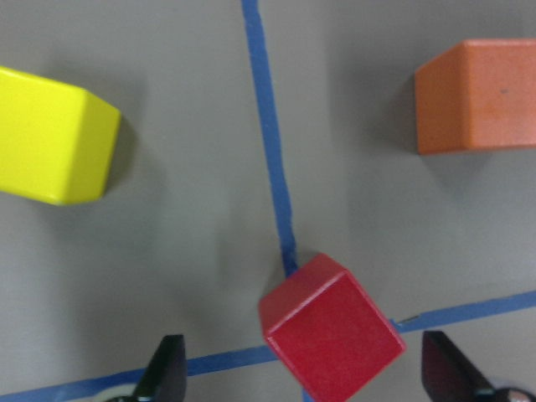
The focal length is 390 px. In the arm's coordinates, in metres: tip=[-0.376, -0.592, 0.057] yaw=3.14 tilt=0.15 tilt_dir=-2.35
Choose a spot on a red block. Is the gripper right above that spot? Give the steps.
Red block: pixel (327, 330)
Spot straight below the gripper: (295, 332)
Gap right in the picture ≈ 0.014 m
Gap up in the picture ≈ 0.000 m
Picture right, in the arm's axes = (cos(yaw), sin(yaw)) = (cos(3.14), sin(3.14)) = (-1.000, 0.002)
Picture up, in the arm's axes = (-sin(yaw), cos(yaw)) = (-0.002, -1.000)
Move = gap right · picture right + gap up · picture up = 0.014 · (-1.000, 0.002) + 0.000 · (-0.002, -1.000) = (-0.014, 0.000) m
Goal = tip + move = (-0.376, -0.592) + (-0.014, 0.000) = (-0.390, -0.592) m
Distance to move = √((-0.014)² + 0.000²) = 0.014 m
Lined up (within 0.02 m)? 0.014 < 0.02, so yes
